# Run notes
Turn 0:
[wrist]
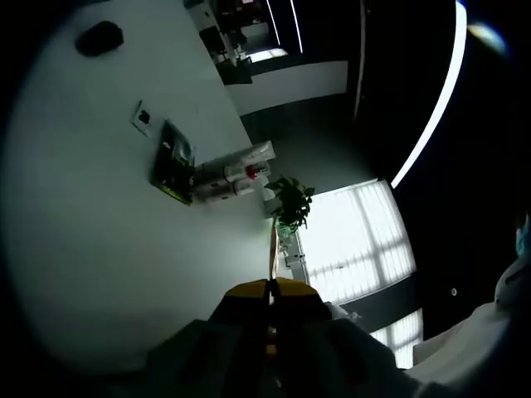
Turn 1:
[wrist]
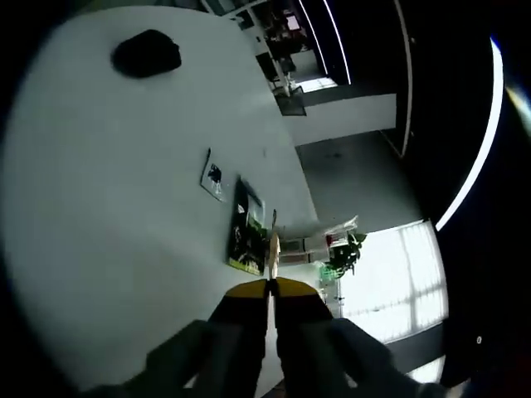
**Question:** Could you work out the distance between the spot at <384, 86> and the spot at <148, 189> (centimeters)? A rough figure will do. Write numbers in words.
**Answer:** three hundred sixty-three centimetres

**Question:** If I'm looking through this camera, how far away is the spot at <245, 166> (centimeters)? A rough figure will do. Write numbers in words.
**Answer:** thirty-three centimetres

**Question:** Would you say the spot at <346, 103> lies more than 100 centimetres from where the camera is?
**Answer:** yes

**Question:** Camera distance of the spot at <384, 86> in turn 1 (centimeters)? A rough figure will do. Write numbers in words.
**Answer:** two hundred sixteen centimetres

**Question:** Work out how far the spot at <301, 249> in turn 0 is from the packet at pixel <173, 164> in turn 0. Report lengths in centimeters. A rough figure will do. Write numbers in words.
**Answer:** two hundred forty-eight centimetres

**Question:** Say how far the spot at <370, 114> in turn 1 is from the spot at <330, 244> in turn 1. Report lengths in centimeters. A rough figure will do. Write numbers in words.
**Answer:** three hundred four centimetres

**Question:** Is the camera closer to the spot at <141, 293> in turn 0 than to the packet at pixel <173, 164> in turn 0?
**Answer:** yes

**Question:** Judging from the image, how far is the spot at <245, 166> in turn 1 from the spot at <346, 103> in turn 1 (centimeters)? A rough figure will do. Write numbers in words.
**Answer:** two hundred eighty-one centimetres

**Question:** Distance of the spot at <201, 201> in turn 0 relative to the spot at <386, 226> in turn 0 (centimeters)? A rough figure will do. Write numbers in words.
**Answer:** two hundred eighty-six centimetres

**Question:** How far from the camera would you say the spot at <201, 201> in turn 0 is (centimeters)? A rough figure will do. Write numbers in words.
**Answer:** thirty-eight centimetres

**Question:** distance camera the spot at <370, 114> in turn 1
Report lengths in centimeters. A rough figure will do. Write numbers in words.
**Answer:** two hundred thirty-nine centimetres

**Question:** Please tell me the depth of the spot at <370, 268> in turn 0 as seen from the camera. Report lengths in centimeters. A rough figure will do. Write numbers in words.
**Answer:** two hundred fifteen centimetres

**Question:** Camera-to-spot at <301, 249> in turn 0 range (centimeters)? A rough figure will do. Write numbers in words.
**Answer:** two hundred fifty-two centimetres

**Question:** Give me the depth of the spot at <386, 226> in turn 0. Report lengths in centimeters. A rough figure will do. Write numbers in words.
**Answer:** two hundred thirty-three centimetres

